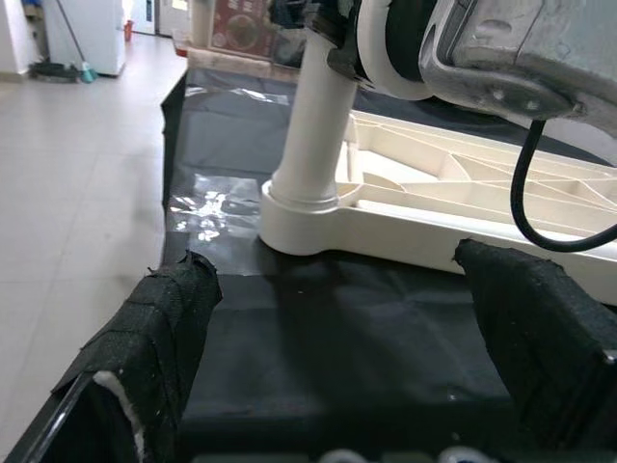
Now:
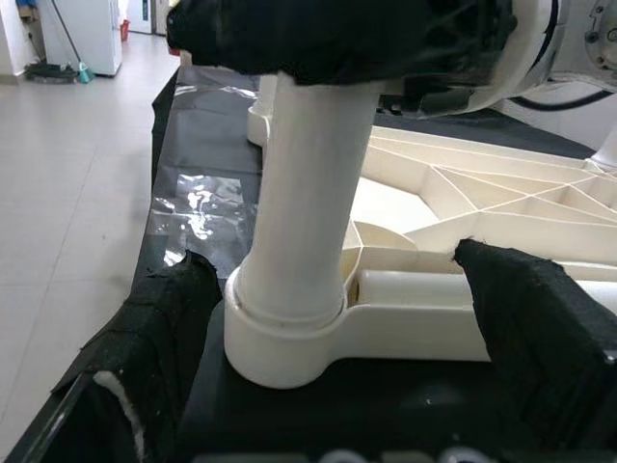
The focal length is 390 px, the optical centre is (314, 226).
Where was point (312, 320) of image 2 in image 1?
moved
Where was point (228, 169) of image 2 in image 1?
[244, 169]
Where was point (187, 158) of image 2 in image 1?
[203, 159]
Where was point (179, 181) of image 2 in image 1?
[196, 181]
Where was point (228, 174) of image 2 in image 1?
[245, 174]
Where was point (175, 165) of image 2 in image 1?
[192, 165]
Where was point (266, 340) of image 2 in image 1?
moved
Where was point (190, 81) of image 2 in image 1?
[200, 82]
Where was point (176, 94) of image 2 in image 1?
[187, 95]
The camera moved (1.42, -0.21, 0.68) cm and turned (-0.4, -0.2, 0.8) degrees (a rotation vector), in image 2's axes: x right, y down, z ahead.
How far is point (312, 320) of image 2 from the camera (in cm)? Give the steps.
In image 1: it moved, so can't triangulate
Estimated depth ≈ 17.0 cm
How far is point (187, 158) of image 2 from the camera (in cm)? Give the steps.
In image 1: (203, 159)
Lens distortion: small
Corrected for the turn = (203, 159) rotated by (0.4, 0.2, -0.8) degrees = (203, 158)
Parallax in x = 203 - 187 = 16 px
Pixels from centre = 203 - 314 = -111 px
Depth = (focal length × move right - pixels from centre × move ahead) / parallax = (390 × 1.42 - (-111) × 0.68) / 16 = (553.8 - (-75.48)) / 16 = 629.28 / 16 = 39.3 cm
